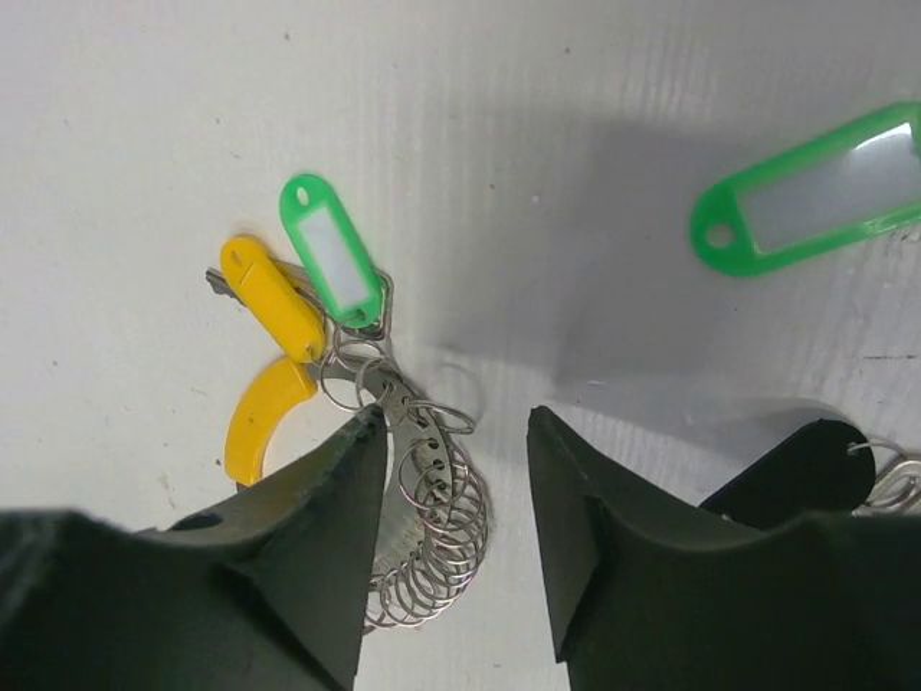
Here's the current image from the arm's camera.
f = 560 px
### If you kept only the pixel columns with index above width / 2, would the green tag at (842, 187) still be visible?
yes

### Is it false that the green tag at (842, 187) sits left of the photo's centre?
yes

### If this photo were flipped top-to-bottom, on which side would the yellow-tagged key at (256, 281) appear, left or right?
left

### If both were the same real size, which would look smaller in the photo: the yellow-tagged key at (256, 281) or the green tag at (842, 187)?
the yellow-tagged key

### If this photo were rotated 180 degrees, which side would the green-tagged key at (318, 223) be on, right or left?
right

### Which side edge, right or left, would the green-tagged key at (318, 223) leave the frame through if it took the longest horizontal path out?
right

